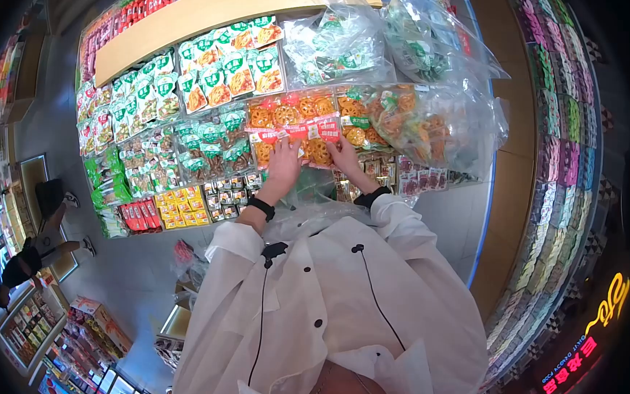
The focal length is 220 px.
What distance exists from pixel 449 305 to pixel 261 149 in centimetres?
59.7

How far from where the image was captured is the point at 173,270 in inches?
61.25

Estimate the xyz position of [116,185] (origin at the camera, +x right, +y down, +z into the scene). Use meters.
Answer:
(-0.835, -0.057, 0.653)

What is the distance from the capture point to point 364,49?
0.43 m

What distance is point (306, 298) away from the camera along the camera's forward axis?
0.28 metres

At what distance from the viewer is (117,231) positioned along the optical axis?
0.83 metres

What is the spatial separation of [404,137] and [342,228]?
0.31 m

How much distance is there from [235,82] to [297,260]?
1.326ft

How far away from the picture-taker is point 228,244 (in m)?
0.37

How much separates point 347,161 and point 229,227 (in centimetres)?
32.0

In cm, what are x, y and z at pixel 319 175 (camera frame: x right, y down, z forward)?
(1.9, -8.1, 84.3)

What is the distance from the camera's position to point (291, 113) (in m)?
0.59

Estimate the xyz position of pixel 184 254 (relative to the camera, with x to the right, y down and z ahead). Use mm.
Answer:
(-1105, 490, 1612)

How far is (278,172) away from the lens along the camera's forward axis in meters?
0.53

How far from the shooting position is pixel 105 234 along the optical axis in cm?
87.0

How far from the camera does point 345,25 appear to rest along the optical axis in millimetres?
402

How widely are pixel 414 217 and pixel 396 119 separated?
0.901ft

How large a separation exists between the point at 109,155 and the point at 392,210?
1.04 m
